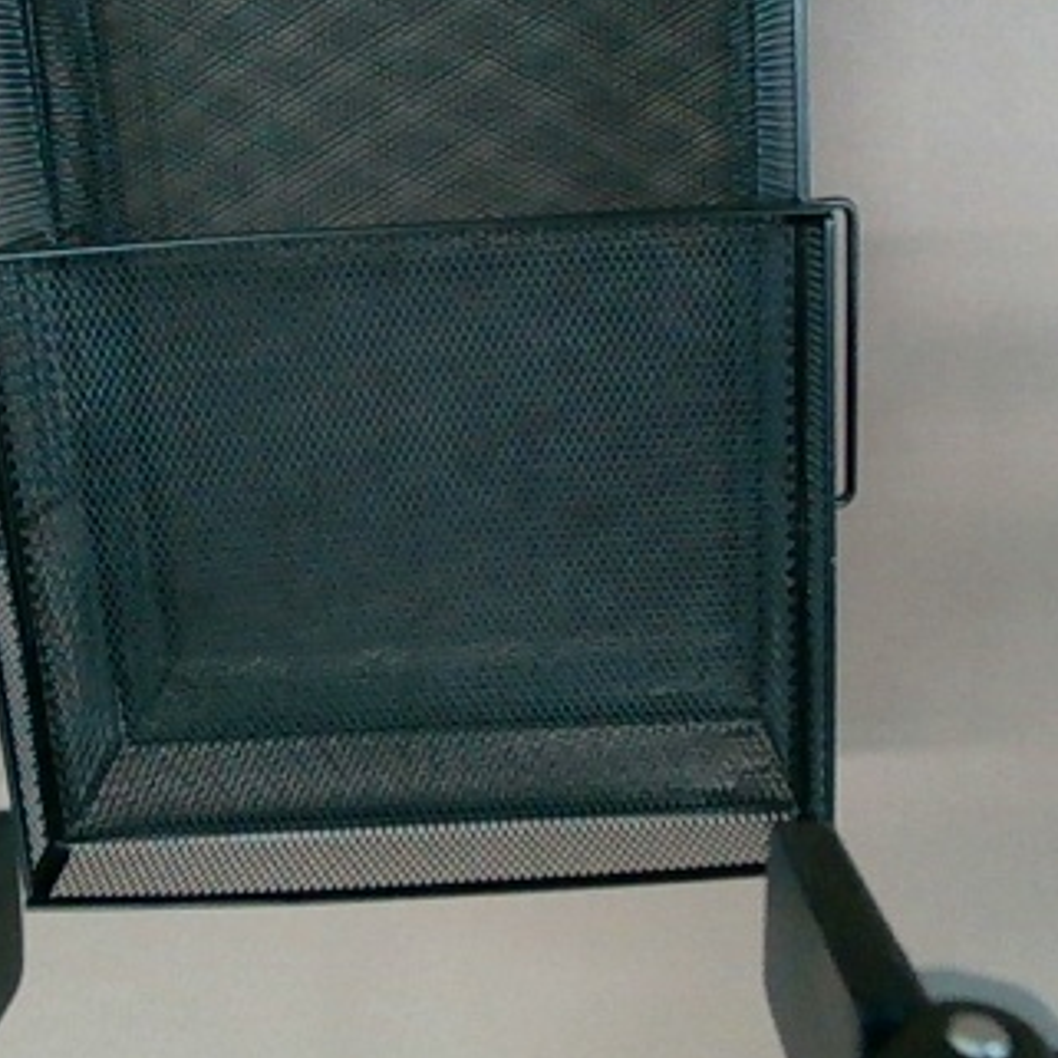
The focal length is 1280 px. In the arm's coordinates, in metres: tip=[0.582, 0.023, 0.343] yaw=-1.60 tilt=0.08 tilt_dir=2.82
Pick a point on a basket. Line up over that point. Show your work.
Basket: pixel (403, 449)
Spot straight below the gripper: (472, 373)
Offset right in the picture ≈ -0.028 m
Offset up in the picture ≈ -0.031 m
Picture right, in the arm's axes = (cos(yaw), sin(yaw)) = (cos(-1.60), sin(-1.60)) = (-0.029, -1.000)
Picture up, in the arm's axes = (-sin(yaw), cos(yaw)) = (1.000, -0.029)
Move = offset right × picture right + offset up × picture up = -0.028 × (-0.029, -1.000) + (-0.031) × (1.000, -0.029) = (-0.030, 0.029) m
Goal = tip + move = (0.582, 0.023) + (-0.030, 0.029) = (0.552, 0.052) m
Distance to move = √((-0.030)² + 0.029²) = 0.042 m
Lined up before moving (within 0.02 m)? 0.042 ≥ 0.02, so no
